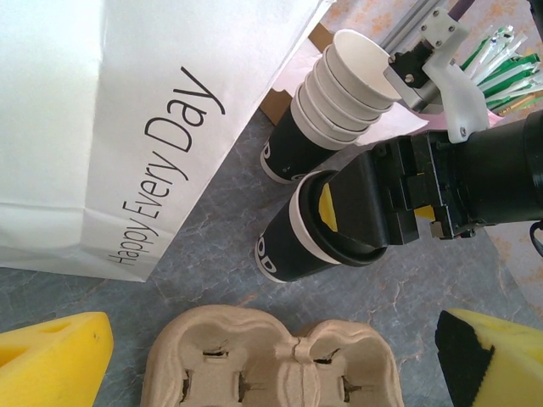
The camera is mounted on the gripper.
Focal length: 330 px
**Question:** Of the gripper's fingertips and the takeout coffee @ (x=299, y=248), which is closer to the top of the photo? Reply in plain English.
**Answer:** The takeout coffee @ (x=299, y=248) is closer to the top edge than the gripper's fingertips.

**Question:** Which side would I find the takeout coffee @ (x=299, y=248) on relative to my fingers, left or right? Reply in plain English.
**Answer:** Right!

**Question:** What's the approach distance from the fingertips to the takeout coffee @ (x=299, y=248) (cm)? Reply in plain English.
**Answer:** The takeout coffee @ (x=299, y=248): 16.8 centimetres.

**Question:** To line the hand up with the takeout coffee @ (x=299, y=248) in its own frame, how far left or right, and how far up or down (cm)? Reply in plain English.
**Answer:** The gripper should go 2.3 centimetres right and 8.3 centimetres down.

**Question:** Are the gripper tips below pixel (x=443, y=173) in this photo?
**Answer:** Yes.

